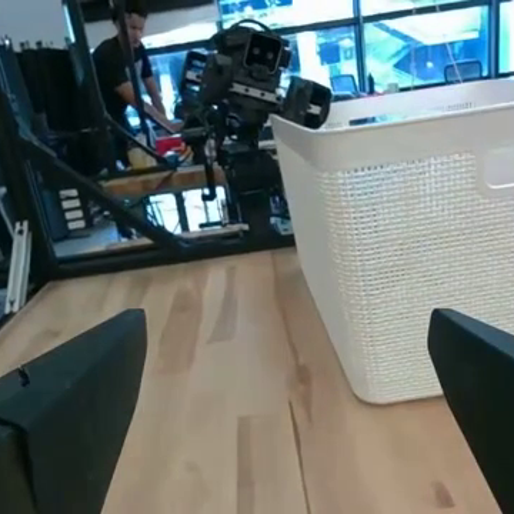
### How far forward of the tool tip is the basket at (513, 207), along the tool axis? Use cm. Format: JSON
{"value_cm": 19.0}

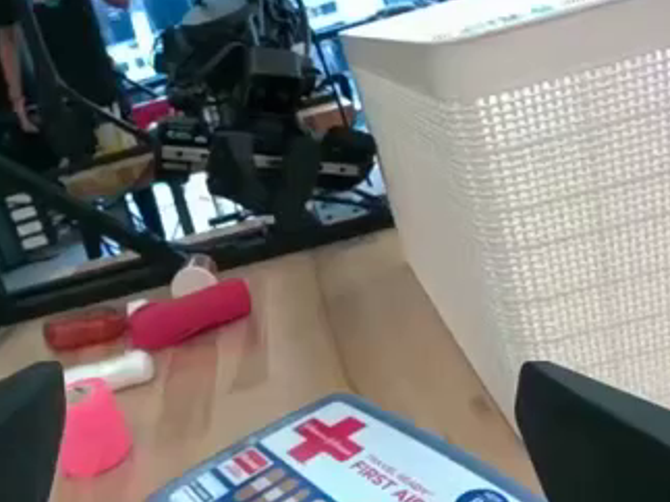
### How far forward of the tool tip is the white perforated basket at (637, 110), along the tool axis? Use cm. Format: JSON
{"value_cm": 18.2}

